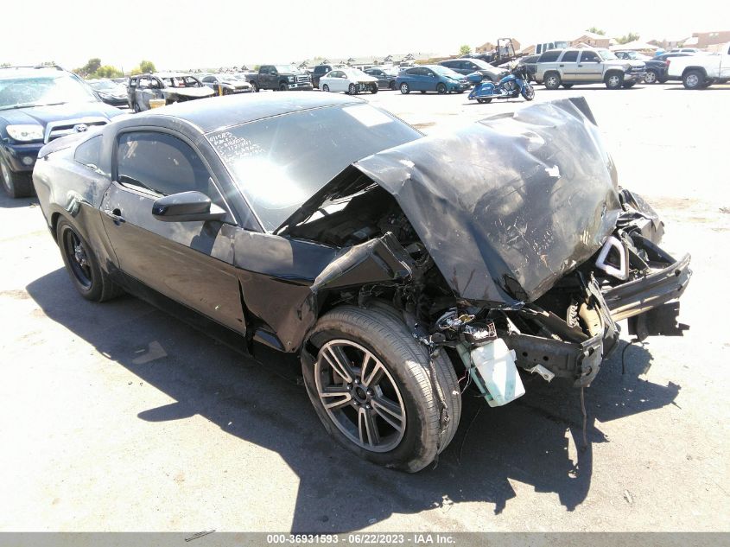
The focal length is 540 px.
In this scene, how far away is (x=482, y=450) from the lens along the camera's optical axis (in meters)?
2.78

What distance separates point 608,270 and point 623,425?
0.83 m

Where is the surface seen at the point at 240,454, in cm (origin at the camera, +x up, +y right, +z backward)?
(-97, -67, -291)

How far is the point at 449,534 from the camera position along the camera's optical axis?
7.61ft

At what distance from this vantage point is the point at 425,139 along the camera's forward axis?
2.87 metres

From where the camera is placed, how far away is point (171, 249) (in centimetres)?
338

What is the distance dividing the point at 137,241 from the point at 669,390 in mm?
3485

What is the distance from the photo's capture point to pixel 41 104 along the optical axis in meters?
9.00

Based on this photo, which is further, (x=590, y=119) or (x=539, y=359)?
(x=590, y=119)

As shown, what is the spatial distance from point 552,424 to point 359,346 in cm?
120

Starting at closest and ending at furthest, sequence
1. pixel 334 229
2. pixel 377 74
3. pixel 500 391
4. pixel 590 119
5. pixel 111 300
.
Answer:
pixel 500 391, pixel 334 229, pixel 590 119, pixel 111 300, pixel 377 74

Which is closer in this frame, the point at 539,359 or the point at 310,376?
the point at 539,359

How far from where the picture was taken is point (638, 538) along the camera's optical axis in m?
2.23

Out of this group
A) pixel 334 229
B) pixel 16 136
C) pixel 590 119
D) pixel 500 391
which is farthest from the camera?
pixel 16 136

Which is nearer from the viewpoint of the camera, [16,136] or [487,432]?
[487,432]

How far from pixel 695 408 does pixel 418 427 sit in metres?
1.67

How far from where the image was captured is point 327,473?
2.72 metres

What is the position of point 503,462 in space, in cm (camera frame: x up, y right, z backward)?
(-94, 69, -269)

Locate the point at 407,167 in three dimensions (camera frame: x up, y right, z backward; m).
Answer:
(0.51, 0.20, -2.57)

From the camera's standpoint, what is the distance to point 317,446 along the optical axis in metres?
2.91

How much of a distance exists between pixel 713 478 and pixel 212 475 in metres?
2.41

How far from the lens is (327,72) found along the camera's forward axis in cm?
3191

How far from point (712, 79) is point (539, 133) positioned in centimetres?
2342
